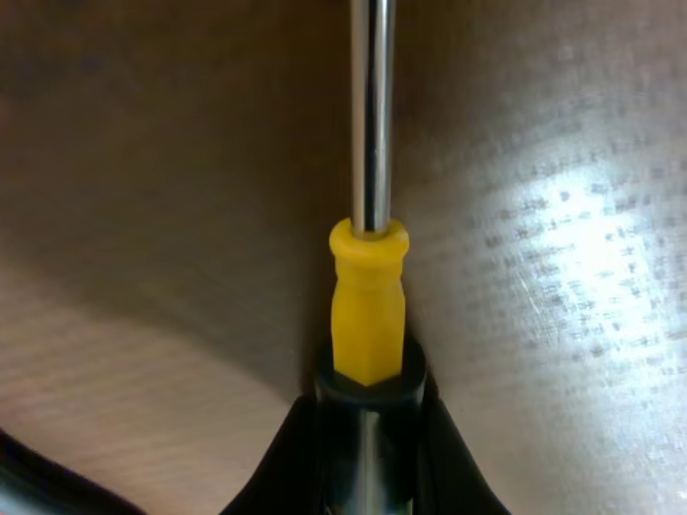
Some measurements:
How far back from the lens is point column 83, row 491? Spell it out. twelve centimetres
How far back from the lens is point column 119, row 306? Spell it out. nine centimetres
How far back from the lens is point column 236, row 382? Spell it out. ten centimetres
